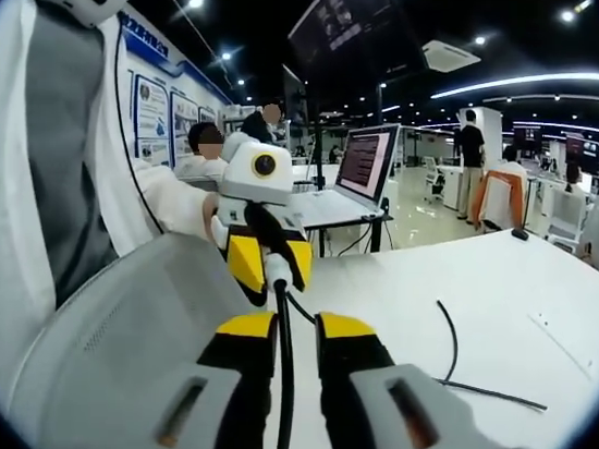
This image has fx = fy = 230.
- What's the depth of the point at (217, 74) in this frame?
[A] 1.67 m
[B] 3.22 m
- B
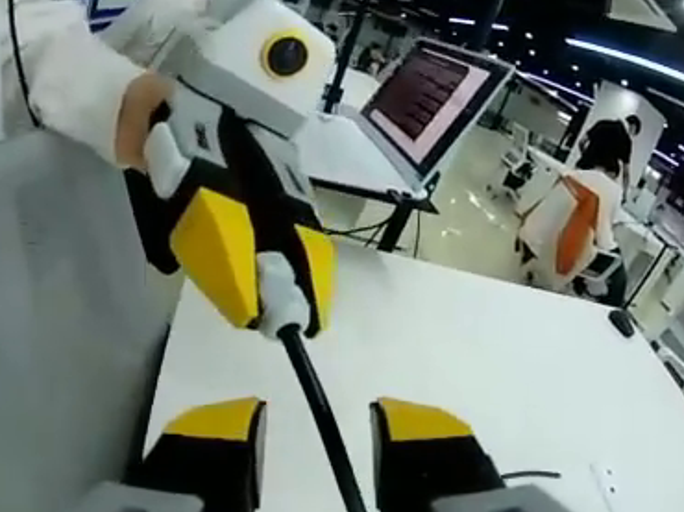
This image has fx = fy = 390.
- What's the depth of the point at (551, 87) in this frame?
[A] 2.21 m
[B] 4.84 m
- B
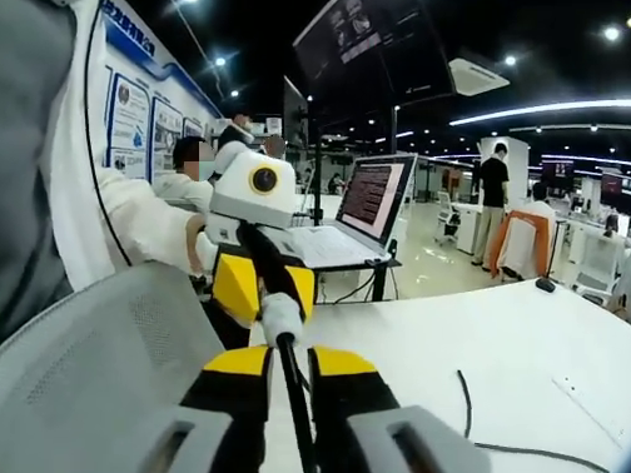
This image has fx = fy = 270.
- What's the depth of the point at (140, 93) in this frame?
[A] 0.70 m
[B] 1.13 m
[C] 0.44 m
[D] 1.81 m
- D
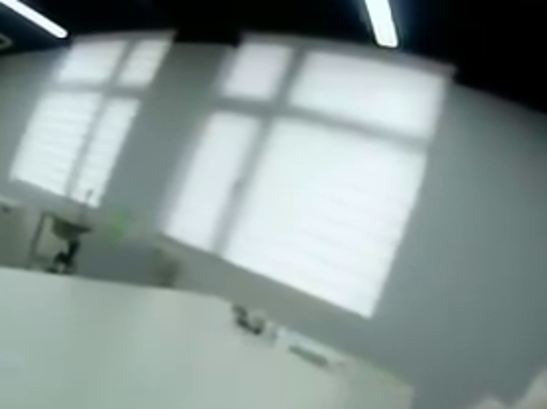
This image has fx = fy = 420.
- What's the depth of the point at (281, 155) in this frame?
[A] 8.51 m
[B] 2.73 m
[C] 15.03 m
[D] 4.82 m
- B
